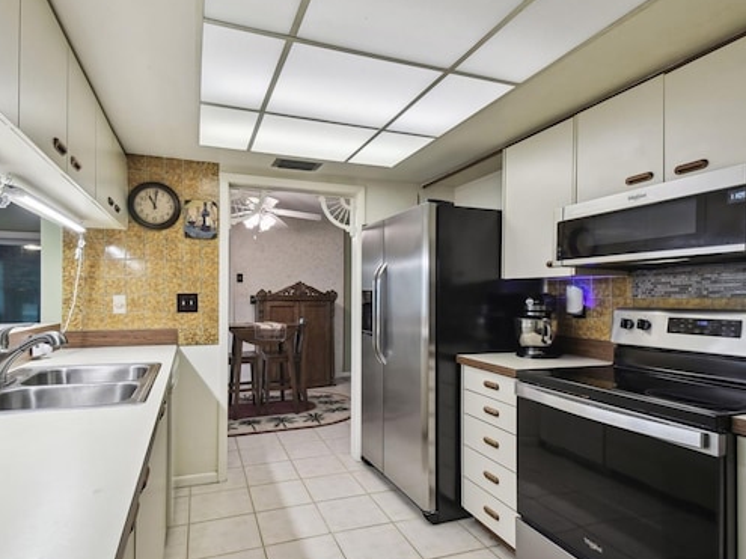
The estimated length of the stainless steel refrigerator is 1.62 m.
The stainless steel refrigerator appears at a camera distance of 2.80 m.
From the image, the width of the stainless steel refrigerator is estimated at 0.83 m.
